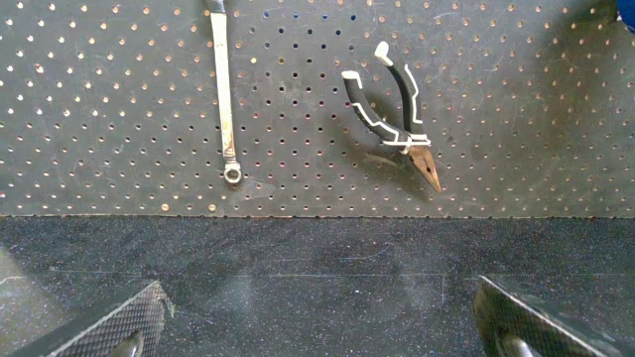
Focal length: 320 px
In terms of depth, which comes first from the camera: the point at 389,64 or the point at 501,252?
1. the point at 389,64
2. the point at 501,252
1.

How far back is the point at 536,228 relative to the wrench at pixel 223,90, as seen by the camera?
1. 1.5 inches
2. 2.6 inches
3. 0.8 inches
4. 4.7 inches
2.

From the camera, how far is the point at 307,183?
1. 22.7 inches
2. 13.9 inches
2.

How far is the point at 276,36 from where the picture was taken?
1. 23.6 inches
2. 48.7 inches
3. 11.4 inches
3.

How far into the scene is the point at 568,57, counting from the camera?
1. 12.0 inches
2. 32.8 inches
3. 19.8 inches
1.

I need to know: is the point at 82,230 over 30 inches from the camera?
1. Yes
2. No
2.

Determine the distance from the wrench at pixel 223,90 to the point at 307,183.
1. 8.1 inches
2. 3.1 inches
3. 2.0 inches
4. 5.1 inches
4.

